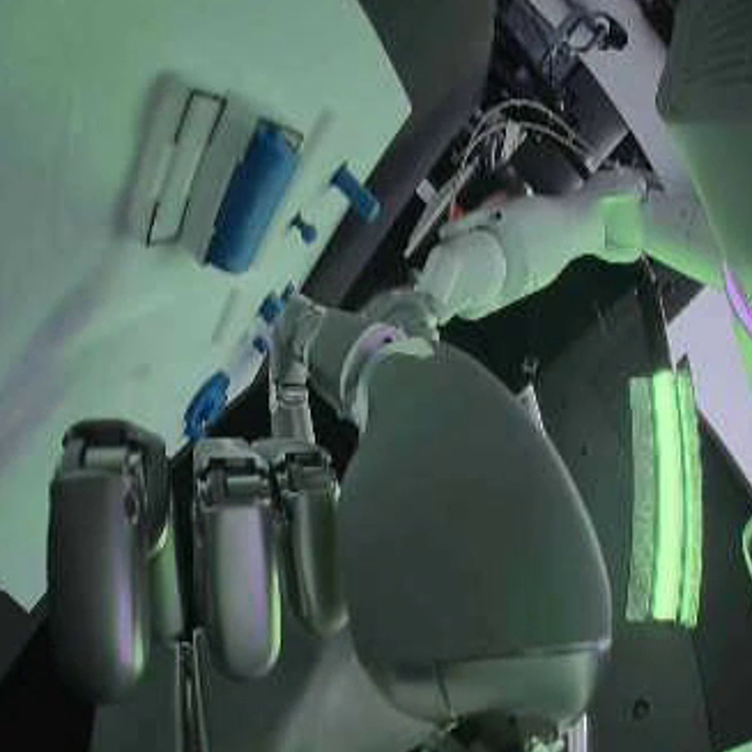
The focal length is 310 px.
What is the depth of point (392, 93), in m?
0.213
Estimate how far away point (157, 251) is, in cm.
12.9
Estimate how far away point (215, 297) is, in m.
0.212
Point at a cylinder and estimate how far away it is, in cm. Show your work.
Location: (254, 196)
Opposite edges: (222, 270), (284, 129)
Size in pixels = sqrt((284 - 222)**2 + (270 - 129)**2) = 154 px
Actual size ~ 6.3 cm
Depth = focal length * actual size / size in pixels = 310 * 6.3 / 154 = 12.7 cm
